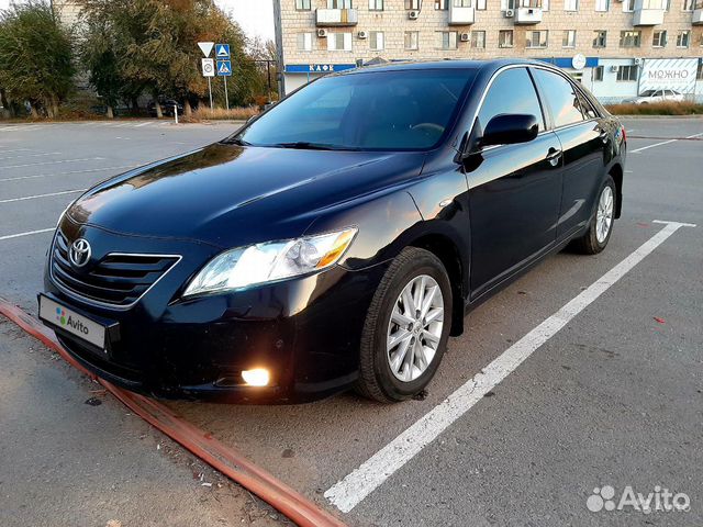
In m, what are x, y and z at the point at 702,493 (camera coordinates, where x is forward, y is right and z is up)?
(2.20, 1.33, -0.87)

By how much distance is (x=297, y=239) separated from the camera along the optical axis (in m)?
2.29

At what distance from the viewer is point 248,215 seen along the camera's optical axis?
2.41 meters

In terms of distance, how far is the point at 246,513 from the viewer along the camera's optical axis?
7.07ft

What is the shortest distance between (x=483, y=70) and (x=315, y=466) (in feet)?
8.13

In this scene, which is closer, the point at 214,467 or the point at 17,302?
the point at 214,467

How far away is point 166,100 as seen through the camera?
43375 mm

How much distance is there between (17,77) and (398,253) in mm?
47592

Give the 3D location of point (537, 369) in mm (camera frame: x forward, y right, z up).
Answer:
(3199, 1024, -583)

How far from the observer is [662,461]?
2387 millimetres

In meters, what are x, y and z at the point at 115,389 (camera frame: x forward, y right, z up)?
(3.04, -1.23, -0.66)

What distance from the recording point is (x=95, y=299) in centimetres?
247

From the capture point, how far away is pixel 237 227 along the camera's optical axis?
2348 millimetres

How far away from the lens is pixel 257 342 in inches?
87.9

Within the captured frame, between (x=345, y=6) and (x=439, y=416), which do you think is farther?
(x=345, y=6)

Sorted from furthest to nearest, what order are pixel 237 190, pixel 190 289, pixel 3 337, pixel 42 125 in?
pixel 42 125 → pixel 3 337 → pixel 237 190 → pixel 190 289

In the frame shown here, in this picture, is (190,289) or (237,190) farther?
(237,190)

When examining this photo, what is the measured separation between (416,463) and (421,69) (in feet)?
8.01

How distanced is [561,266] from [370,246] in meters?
3.06

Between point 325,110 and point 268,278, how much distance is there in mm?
1886

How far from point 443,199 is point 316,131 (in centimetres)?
113

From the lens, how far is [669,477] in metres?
2.30

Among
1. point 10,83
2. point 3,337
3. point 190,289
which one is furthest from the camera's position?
point 10,83
